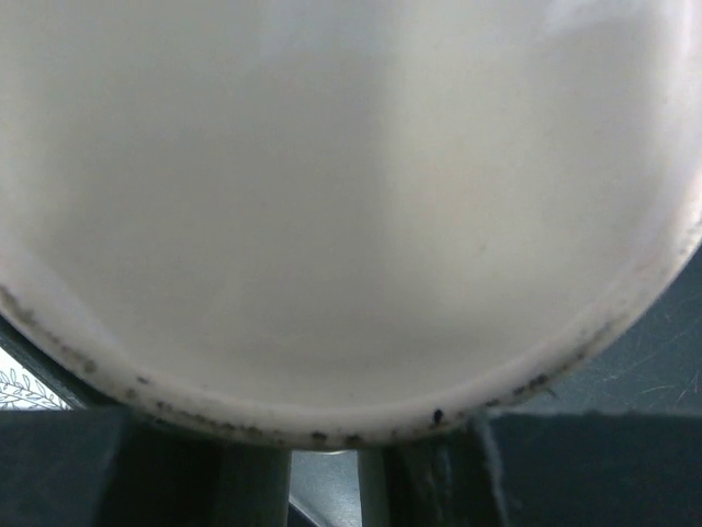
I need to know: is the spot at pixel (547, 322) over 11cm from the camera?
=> no
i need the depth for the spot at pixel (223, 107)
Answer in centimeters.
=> 6.9cm
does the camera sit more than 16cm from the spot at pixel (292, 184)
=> no
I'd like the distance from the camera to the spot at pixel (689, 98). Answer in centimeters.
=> 7.4cm
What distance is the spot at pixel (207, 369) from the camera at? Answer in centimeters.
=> 6.6cm
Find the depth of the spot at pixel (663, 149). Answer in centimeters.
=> 7.3cm
